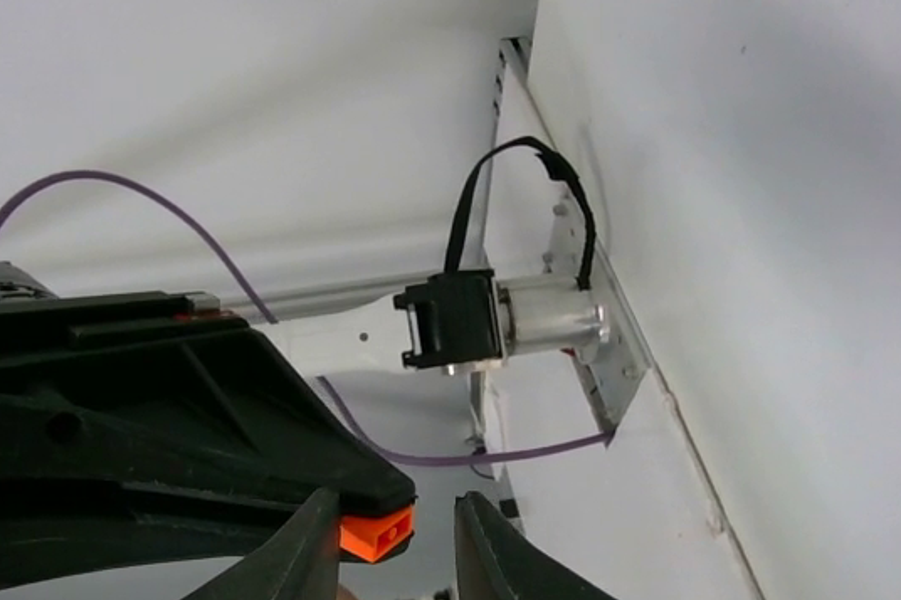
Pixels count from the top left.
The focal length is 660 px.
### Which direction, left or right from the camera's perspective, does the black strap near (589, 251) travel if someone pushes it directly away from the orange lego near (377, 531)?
right

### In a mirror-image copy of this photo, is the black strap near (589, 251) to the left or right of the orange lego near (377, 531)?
left

